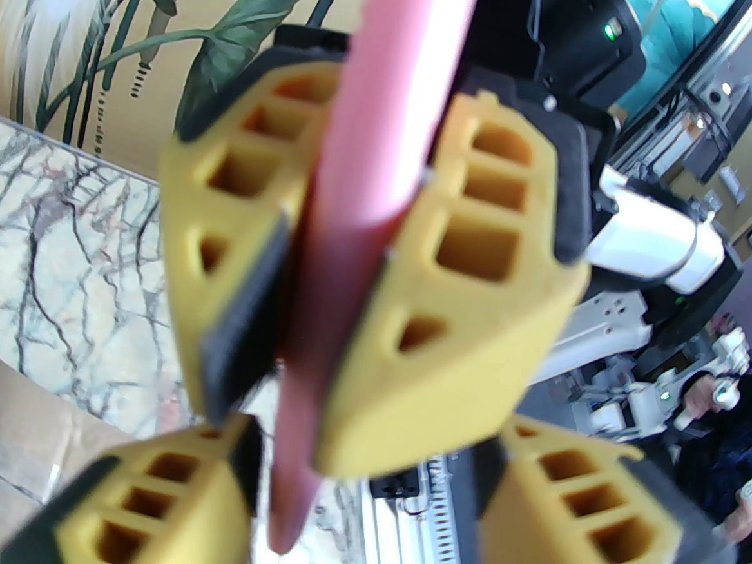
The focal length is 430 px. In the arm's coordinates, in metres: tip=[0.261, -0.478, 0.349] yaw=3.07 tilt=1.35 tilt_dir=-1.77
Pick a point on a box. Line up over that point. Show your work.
Box: pixel (48, 439)
Going straight down, the gripper lands at: (346, 419)
Offset right in the image ≈ -0.094 m
Offset up in the image ≈ 0.003 m
Image right, in the arm's axes = (cos(yaw), sin(yaw)) = (cos(3.07), sin(3.07)) = (-0.997, 0.072)
Image up, in the arm's axes = (-sin(yaw), cos(yaw)) = (-0.072, -0.997)
Move = offset right * image right + offset up * image up = -0.094 * (-0.997, 0.072) + 0.003 * (-0.072, -0.997) = (0.094, -0.010) m
Target = tip + move = (0.261, -0.478) + (0.094, -0.010) = (0.355, -0.488) m
Length of the move = sqrt(0.094^2 + (-0.010)^2) = 0.095 m
Already lined up (within 0.02 m)? 0.095 >= 0.02, so no
